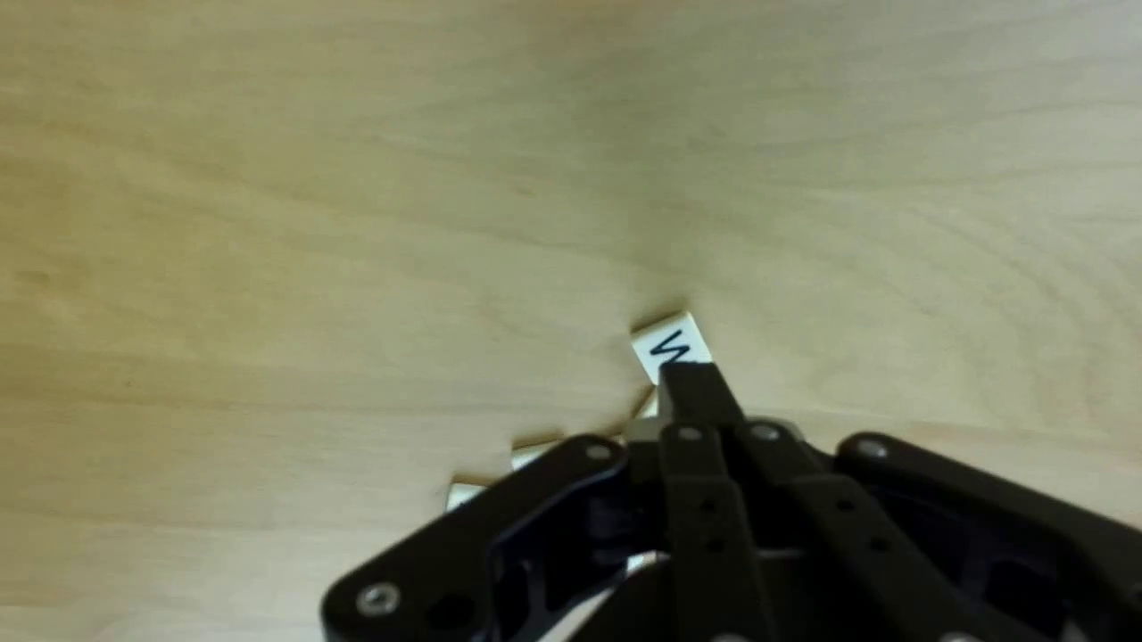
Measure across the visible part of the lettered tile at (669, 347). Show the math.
Real span ≈ 1.9 cm
Endpoints: (640, 360), (700, 335)
Span in pixels = √((700 − 640)² + (360 − 335)²) = 65 px
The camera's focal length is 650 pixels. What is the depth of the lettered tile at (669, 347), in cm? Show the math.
Distance = focal length × real span / span in pixels = 650 × 1.9 / 65 = 19.0 cm
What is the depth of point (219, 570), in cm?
23.5
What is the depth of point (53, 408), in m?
0.195
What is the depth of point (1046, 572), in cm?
9.7
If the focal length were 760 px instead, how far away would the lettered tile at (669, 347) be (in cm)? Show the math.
Distance = focal length × real span / span in pixels = 760 × 1.9 / 65 = 22.2 cm
